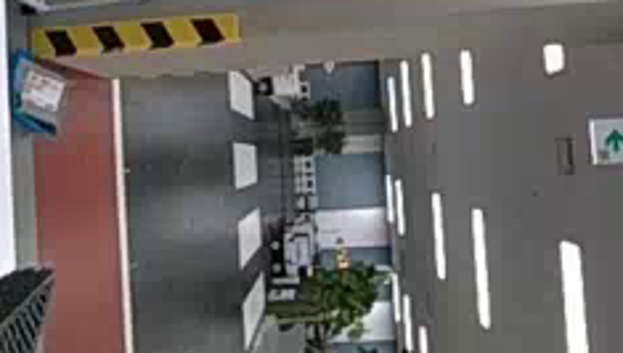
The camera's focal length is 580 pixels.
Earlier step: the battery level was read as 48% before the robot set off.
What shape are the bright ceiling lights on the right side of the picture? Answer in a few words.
Long, thin rectangles
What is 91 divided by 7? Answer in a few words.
13
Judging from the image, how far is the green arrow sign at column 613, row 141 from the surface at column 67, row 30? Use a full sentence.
Going straight from the green arrow sign at column 613, row 141 to the surface at column 67, row 30 covers 8.5 feet.
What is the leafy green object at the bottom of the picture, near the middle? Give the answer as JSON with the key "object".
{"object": "plant"}
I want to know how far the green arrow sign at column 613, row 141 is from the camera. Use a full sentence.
From where the picture was taken, the green arrow sign at column 613, row 141 is about 9.6 feet away.
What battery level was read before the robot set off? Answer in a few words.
48%
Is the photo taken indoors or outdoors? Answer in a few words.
Indoors
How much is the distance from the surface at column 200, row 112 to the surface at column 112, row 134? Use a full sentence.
The straight-line distance between the surface at column 200, row 112 and the surface at column 112, row 134 is 7.0 feet.
